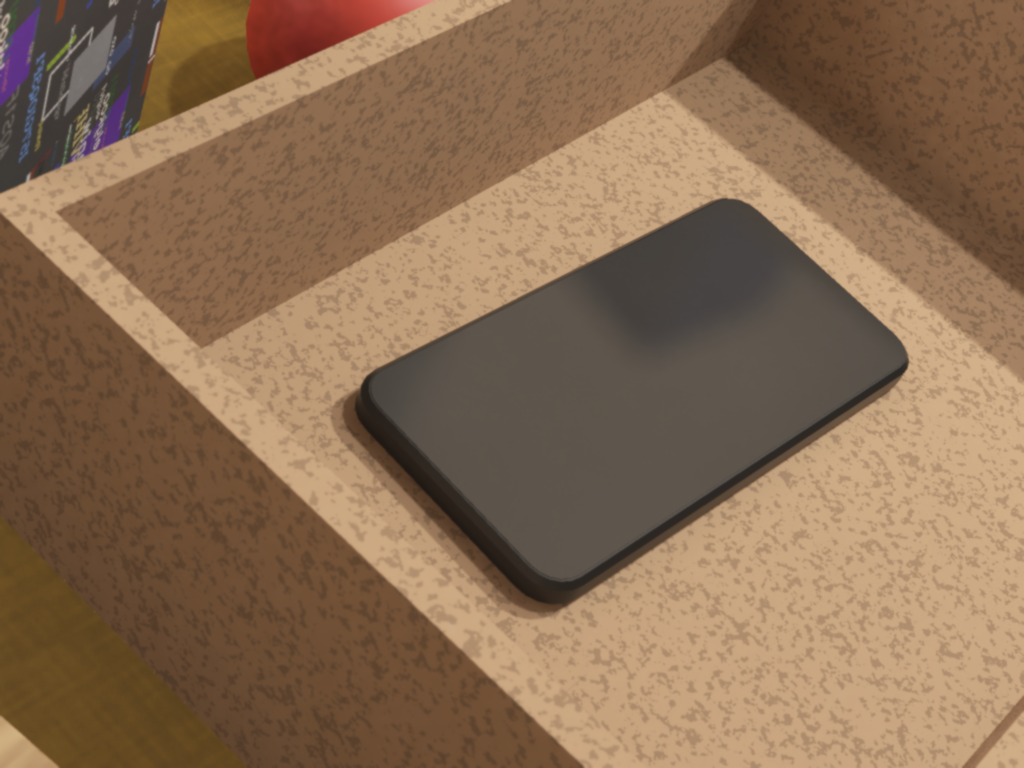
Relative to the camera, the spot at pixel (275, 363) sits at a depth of 44.2 centimetres.
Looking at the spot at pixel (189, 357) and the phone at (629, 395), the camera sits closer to the spot at pixel (189, 357).
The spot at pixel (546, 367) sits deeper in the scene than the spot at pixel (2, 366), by 8.7 centimetres.
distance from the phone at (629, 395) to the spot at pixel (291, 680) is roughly 13.7 centimetres
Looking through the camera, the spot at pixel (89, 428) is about 35.9 centimetres away.
